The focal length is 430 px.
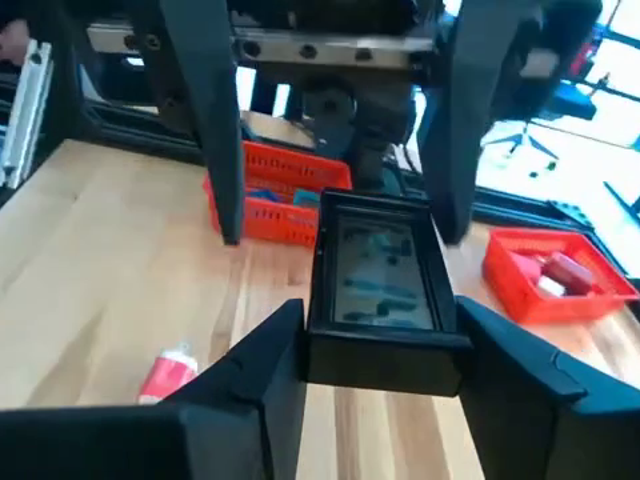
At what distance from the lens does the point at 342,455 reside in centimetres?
31.4

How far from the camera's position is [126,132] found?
535 millimetres

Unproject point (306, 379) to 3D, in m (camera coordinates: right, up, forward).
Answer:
(-0.003, -0.031, 0.095)

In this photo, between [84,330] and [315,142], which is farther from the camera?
[315,142]

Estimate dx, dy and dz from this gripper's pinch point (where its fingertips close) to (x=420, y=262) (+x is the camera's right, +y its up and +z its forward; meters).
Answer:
(0.010, 0.013, 0.006)

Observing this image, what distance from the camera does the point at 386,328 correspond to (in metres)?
0.09

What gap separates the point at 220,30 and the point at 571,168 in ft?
12.20

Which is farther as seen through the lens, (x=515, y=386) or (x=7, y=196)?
(x=7, y=196)

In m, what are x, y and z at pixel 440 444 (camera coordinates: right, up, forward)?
(0.096, -0.163, 0.337)

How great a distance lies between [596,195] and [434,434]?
3.28 metres

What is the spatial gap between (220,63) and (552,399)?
12.2cm

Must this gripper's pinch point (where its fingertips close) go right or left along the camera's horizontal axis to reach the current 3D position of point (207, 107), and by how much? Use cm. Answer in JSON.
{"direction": "left", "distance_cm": 4.9}

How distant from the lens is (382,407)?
0.35 m

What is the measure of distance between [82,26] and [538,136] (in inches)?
146.36

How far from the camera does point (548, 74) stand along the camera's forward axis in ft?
0.53

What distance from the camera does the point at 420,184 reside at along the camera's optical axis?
24.08 inches

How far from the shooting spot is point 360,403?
34.9cm

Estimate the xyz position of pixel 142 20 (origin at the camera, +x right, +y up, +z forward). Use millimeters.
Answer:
(-54, 67, 133)

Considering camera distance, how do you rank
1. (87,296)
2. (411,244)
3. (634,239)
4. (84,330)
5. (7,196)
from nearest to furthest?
(411,244) < (84,330) < (87,296) < (7,196) < (634,239)

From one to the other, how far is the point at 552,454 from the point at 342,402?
304 millimetres

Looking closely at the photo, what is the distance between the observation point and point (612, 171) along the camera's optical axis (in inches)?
129.75

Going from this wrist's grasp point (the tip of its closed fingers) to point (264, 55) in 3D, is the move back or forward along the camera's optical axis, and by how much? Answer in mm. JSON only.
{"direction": "forward", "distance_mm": 49}

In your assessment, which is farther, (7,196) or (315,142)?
(315,142)

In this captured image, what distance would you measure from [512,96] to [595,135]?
4.03 meters

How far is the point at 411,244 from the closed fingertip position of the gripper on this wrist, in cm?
2.3

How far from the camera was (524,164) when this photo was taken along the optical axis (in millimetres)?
3057

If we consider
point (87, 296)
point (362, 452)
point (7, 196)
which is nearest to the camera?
point (362, 452)
